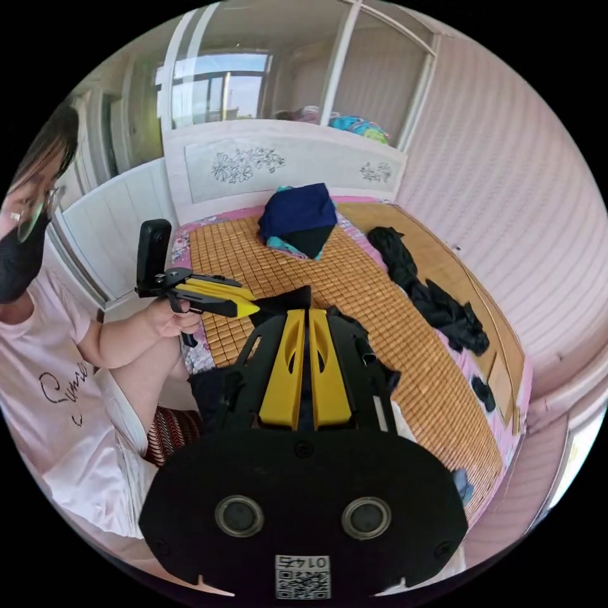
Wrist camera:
nearest pick (the point at (353, 164), the point at (206, 213)): the point at (206, 213)
est. distance the point at (353, 164) to the point at (380, 256): 87.4 cm
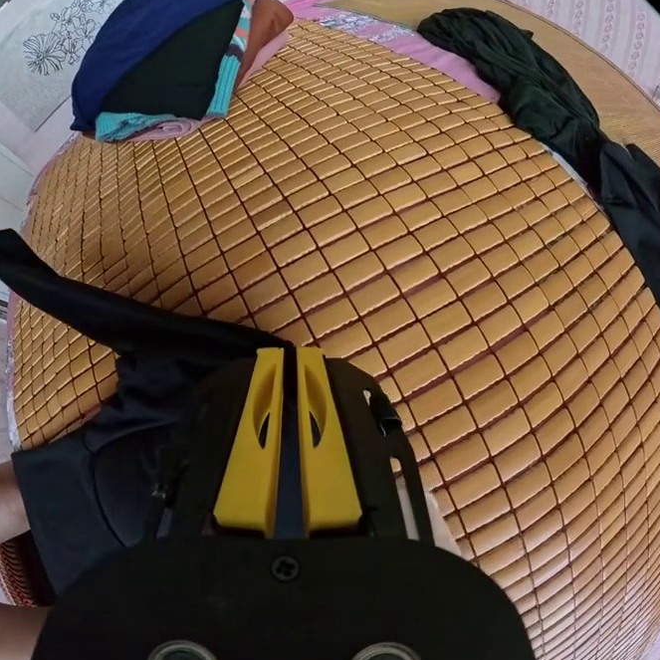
nearest pick (the point at (79, 427), the point at (470, 511)): the point at (470, 511)
est. distance the point at (79, 427) to the point at (497, 290): 47.4 cm
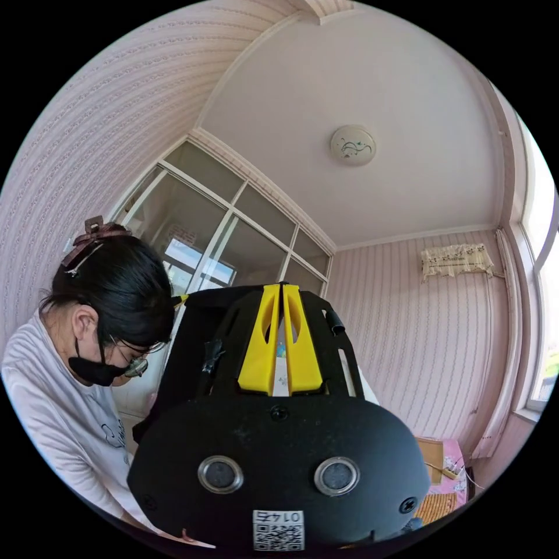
nearest pick (the point at (243, 426), the point at (329, 363)): the point at (243, 426)
est. distance the point at (329, 363) to the point at (238, 192): 239.3 cm
